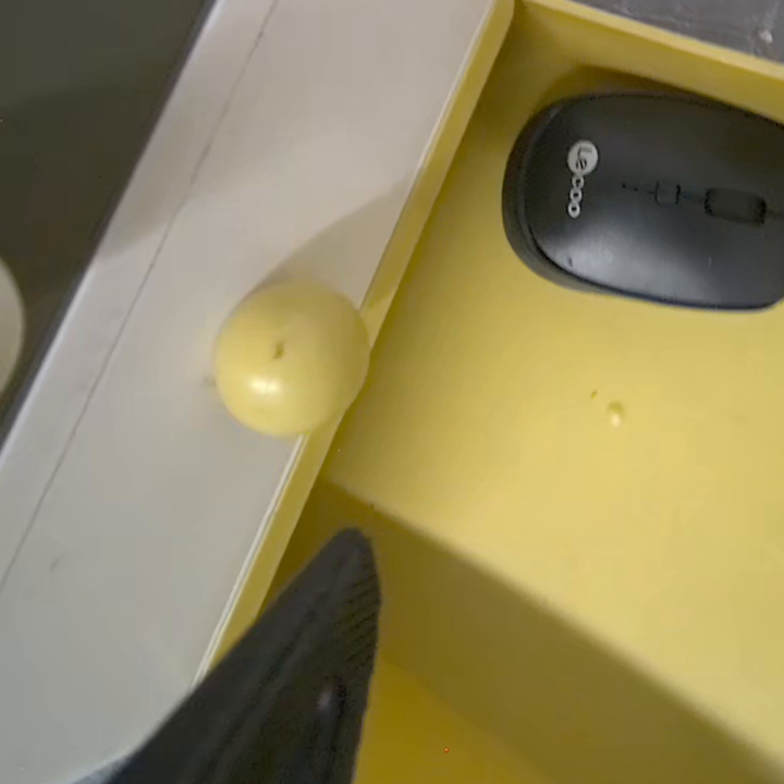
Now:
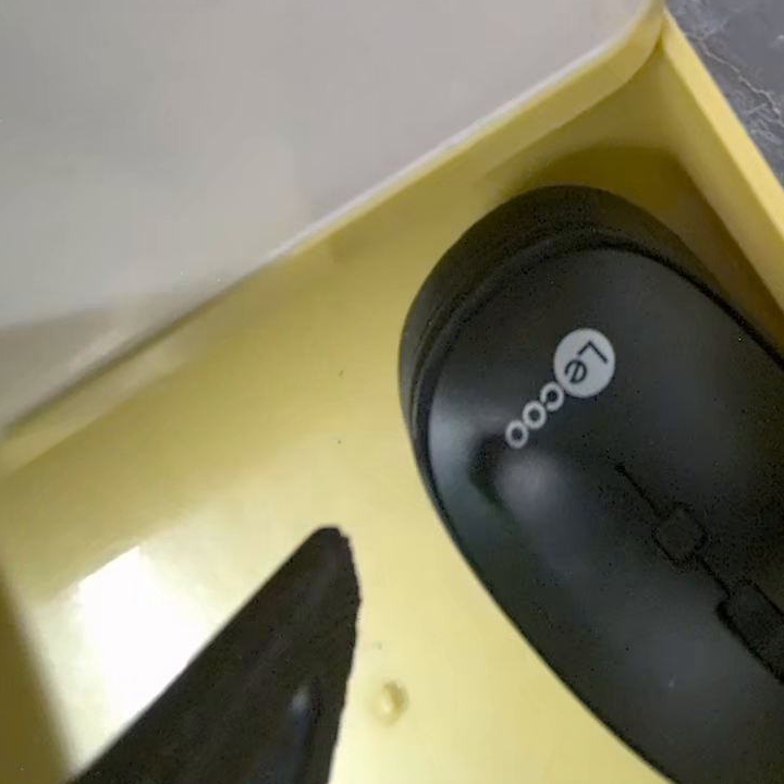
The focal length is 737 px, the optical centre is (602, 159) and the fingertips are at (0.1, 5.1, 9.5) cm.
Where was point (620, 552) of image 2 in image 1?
[652, 221]
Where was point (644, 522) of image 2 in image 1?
[649, 201]
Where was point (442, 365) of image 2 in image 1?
[529, 222]
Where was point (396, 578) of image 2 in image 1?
[584, 353]
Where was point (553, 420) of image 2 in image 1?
[585, 190]
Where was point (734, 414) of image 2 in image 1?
[667, 131]
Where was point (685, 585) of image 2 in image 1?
[687, 212]
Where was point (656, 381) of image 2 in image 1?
[620, 143]
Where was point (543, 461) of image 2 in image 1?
[598, 205]
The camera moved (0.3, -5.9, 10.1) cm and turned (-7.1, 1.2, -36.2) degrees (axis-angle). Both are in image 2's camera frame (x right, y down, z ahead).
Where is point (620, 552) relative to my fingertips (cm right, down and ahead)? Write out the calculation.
In image 1: (652, 221)
Lens distortion: small
With the camera's turn undone = (652, 221) rotated by (7.1, -1.2, 36.2) degrees = (619, 148)
Parallax in y = 148 - 552 = -404 px
Pixels from centre = 148 - 159 = -11 px
Depth = (focal length · move down - pixels from centre · move ahead) / parallax = (737 · (-5.9) - (-11) · 10.1) / (-404) = (-4348.3 - (-111.1)) / (-404) = -4237.2 / (-404) = 10.5 cm
Right of the camera ≈ 0.2 cm
Down from the camera ≈ 5.2 cm
From the fingertips = (right, down, depth) - fingertips = (0.2, 5.2, 10.5) - (0.1, 5.1, 9.5) = (0.1, 0.1, 1.0) cm
Is that point where the fingertips would close? maybe
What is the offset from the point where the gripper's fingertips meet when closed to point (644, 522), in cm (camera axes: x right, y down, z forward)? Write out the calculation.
In image 1: (649, 201)
Lens distortion: small
With the camera's turn undone = (649, 201) rotated by (7.1, -1.2, 36.2) degrees = (629, 130)
Parallax in y = 130 - 522 = -392 px
Pixels from centre = 130 - 159 = -29 px
Depth = (focal length · move down - pixels from centre · move ahead) / parallax = (737 · (-5.9) - (-29) · 10.1) / (-392) = (-4348.3 - (-292.9)) / (-392) = -4055.4 / (-392) = 10.3 cm
Right of the camera ≈ 0.6 cm
Down from the camera ≈ 4.8 cm
From the fingertips = (right, down, depth) - fingertips = (0.6, 4.8, 10.3) - (0.1, 5.1, 9.5) = (0.5, -0.3, 0.8) cm
Is that point where the fingertips would close? maybe
